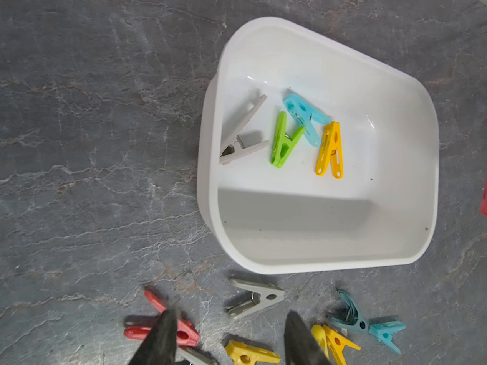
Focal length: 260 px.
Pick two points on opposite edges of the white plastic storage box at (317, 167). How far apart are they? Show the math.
Actual size ≈ 16.1 cm
Endpoints: (314, 270), (322, 36)
Apparent size = √((322 − 314)² + (270 − 36)²) = 234 px
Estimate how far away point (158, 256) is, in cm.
20.0
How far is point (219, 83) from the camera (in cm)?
15.6
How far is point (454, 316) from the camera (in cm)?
39.0
